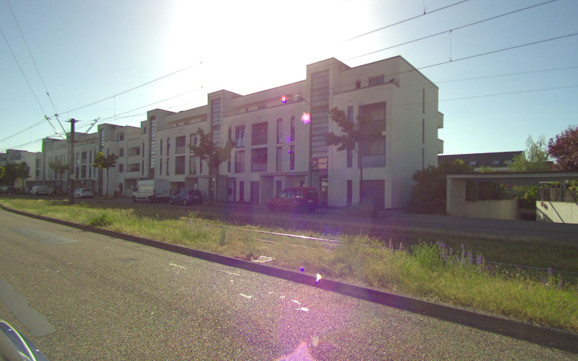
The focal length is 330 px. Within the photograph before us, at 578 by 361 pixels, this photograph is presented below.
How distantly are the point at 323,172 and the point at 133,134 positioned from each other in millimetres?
42614

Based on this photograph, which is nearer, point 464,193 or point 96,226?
point 96,226

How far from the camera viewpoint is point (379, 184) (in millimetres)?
26760

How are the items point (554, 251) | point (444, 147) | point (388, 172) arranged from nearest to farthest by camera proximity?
point (554, 251)
point (388, 172)
point (444, 147)

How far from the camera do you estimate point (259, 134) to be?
3753 centimetres

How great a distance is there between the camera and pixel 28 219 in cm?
1529

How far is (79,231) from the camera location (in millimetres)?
11174

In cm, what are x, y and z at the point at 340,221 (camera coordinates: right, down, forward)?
(260, 201, 1684)

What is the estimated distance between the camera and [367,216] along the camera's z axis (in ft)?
62.5

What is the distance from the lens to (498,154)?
217ft

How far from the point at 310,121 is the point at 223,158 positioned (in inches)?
350

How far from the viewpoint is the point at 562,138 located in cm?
2565

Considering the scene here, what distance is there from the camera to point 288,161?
33010mm

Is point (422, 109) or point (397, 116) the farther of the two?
point (422, 109)

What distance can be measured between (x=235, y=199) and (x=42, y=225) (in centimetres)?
2820

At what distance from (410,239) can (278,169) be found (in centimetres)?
2412

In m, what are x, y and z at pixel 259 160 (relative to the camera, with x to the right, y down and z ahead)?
(-3.27, -2.20, 37.41)

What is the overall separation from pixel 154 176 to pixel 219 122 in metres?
14.9

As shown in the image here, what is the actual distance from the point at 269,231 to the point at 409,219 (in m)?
9.88

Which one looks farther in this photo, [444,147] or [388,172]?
[444,147]

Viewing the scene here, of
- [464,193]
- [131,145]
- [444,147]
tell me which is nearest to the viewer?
[464,193]

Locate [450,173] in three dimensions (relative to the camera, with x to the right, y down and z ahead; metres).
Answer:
(12.10, -0.51, 24.87)

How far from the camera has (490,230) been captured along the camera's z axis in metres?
13.6
